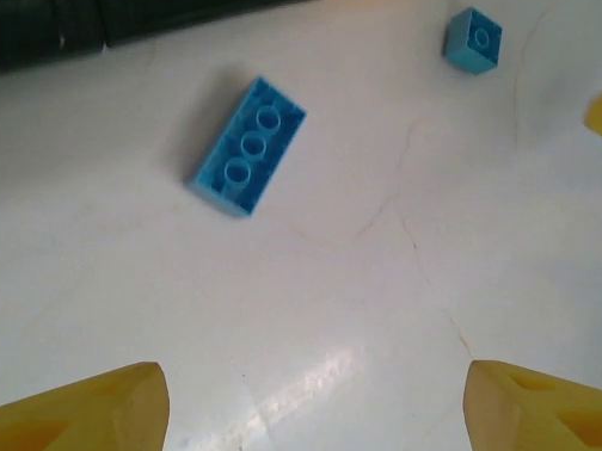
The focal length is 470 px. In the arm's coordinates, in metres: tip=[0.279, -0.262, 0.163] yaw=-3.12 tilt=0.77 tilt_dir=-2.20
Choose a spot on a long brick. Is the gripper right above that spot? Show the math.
Long brick: at (249, 143)
Going straight down, the gripper lands at: (157, 327)
Error right in the picture ≈ 0.038 m
Error up in the picture ≈ 0.087 m
Picture right, in the arm's axes = (cos(yaw), sin(yaw)) = (cos(-3.12), sin(-3.12)) = (-1.000, -0.022)
Picture up, in the arm's axes = (-sin(yaw), cos(yaw)) = (0.022, -1.000)
Move = error right × picture right + error up × picture up = 0.038 × (-1.000, -0.022) + 0.087 × (0.022, -1.000) = (-0.036, -0.088) m
Target = tip + move = (0.279, -0.262) + (-0.036, -0.088) = (0.243, -0.350) m
Distance to move = √((-0.036)² + (-0.088)²) = 0.095 m
Lined up (within 0.02 m)? 0.095 ≥ 0.02, so no
